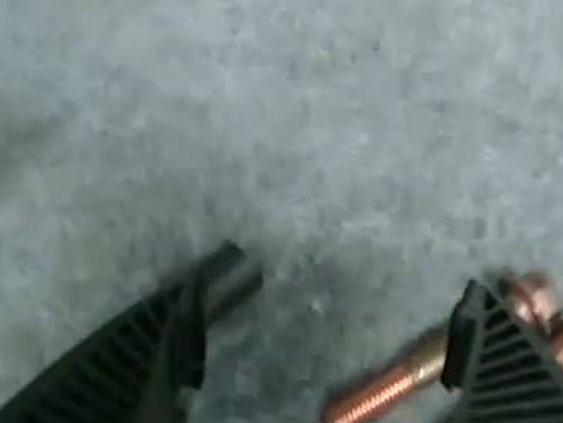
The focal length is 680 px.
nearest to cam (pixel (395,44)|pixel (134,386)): pixel (134,386)
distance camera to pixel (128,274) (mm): 228
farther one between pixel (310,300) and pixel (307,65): pixel (307,65)
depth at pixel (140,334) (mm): 104
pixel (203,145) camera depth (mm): 256
